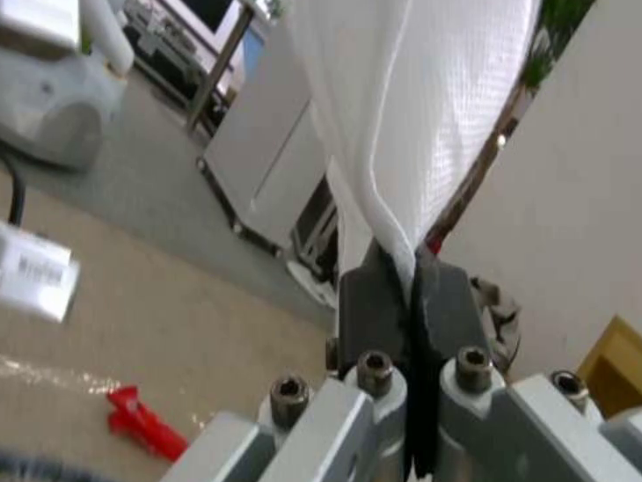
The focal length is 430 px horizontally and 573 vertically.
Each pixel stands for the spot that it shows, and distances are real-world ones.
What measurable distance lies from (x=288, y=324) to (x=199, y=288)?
0.429 metres

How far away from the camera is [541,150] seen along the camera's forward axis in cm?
202.3

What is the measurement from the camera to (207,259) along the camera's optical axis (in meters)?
1.598

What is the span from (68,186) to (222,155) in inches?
41.29

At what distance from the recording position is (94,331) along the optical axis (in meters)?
0.930

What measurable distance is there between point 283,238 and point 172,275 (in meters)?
0.920

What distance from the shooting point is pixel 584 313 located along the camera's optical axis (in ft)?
5.597

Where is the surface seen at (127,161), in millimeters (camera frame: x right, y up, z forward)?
(-737, 227, 1722)

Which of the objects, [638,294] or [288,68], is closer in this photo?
[638,294]

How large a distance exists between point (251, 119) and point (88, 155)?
944mm

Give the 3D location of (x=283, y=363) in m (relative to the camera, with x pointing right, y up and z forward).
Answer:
(-0.120, -0.305, 1.428)

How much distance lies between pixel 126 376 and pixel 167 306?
0.984 feet

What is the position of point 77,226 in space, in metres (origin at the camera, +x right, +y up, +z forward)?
(-0.622, 0.027, 1.161)

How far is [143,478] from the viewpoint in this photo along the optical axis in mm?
751

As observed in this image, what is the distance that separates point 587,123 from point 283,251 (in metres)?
1.530

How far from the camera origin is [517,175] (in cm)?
207.5

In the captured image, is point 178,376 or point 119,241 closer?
point 178,376

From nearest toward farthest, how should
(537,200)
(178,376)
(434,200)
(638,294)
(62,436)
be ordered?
(434,200), (62,436), (178,376), (638,294), (537,200)

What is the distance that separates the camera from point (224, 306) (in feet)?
4.659

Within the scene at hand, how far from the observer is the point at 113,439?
77.1 centimetres

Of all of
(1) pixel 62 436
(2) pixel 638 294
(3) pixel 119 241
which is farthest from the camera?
(2) pixel 638 294

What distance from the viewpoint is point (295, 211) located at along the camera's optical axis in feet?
7.199

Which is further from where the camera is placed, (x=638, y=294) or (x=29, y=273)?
(x=638, y=294)
